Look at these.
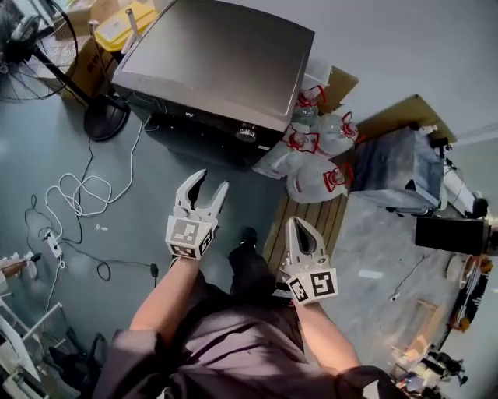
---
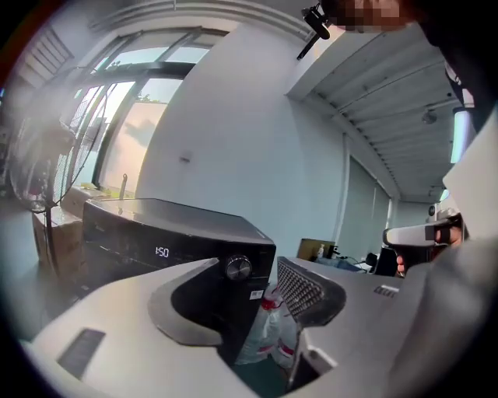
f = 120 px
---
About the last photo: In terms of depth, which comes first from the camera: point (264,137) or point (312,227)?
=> Point (264,137)
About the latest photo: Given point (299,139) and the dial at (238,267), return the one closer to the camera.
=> The dial at (238,267)
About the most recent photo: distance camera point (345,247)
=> 1748 millimeters
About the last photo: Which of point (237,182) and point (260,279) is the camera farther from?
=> Point (237,182)
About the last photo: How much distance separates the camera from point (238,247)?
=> 272 millimeters
